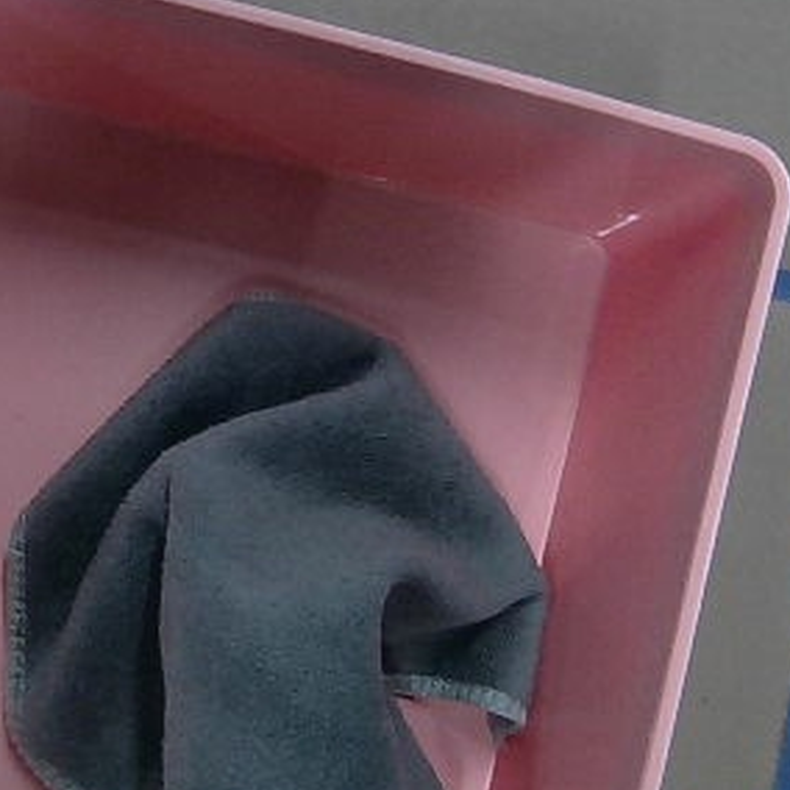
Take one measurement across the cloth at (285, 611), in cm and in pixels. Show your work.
Real span ≈ 16.1 cm
Edge pixels: (9, 566), (539, 653)
Span in pixels = √((539 - 9)² + (653 - 566)²) = 537 px
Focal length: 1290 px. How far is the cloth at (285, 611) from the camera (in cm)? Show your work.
Distance = focal length · real span / span in pixels = 1290 · 16.1 / 537 = 38.7 cm
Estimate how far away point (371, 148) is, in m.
0.379
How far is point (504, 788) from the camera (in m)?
0.390
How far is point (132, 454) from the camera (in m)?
0.385
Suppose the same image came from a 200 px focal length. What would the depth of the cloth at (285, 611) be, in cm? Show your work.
Distance = focal length · real span / span in pixels = 200 · 16.1 / 537 = 6.0 cm
